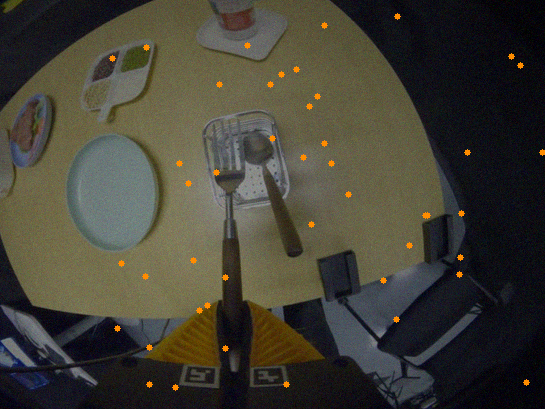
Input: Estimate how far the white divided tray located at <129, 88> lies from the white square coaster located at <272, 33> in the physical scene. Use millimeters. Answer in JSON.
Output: {"answer_mm": 265}
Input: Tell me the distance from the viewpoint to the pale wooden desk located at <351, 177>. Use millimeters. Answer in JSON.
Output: {"answer_mm": 306}
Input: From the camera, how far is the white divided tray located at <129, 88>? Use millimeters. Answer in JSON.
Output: {"answer_mm": 288}
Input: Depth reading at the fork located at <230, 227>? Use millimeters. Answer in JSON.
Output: {"answer_mm": 152}
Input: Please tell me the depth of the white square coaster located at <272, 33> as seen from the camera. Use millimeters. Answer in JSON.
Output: {"answer_mm": 276}
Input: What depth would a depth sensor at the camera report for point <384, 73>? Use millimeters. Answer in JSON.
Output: {"answer_mm": 288}
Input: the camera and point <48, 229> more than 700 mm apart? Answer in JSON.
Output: {"answer": false}
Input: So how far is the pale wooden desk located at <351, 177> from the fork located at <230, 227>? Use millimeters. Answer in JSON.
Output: {"answer_mm": 215}
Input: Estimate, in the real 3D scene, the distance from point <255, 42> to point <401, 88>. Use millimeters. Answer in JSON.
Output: {"answer_mm": 252}
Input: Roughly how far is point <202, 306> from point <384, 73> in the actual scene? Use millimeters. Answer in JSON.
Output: {"answer_mm": 537}
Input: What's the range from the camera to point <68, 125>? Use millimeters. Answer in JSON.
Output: {"answer_mm": 304}
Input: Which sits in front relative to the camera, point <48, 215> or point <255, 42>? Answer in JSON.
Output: {"answer": "point <255, 42>"}
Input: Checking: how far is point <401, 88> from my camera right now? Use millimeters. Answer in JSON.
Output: {"answer_mm": 289}
